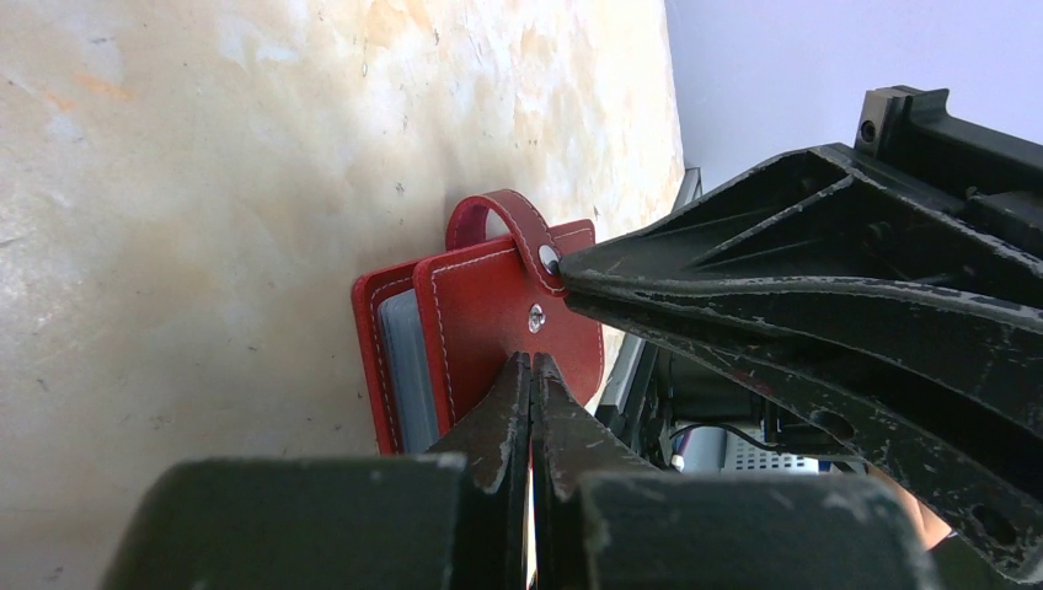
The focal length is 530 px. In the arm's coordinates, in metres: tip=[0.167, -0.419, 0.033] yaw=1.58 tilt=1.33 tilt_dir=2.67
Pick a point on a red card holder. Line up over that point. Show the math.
Red card holder: at (480, 283)
Where the gripper would land: (530, 363)
Offset right in the image ≈ -0.024 m
Offset up in the image ≈ 0.019 m
Image right, in the arm's axes = (cos(yaw), sin(yaw)) = (cos(1.58), sin(1.58)) = (-0.009, 1.000)
Image up, in the arm's axes = (-sin(yaw), cos(yaw)) = (-1.000, -0.009)
Move = offset right * image right + offset up * image up = -0.024 * (-0.009, 1.000) + 0.019 * (-1.000, -0.009) = (-0.019, -0.024) m
New position = tip + move = (0.167, -0.419) + (-0.019, -0.024) = (0.148, -0.443) m
Length of the move = sqrt((-0.019)^2 + (-0.024)^2) = 0.031 m
Lined up to begin with (within 0.02 m)? 0.031 >= 0.02, so no
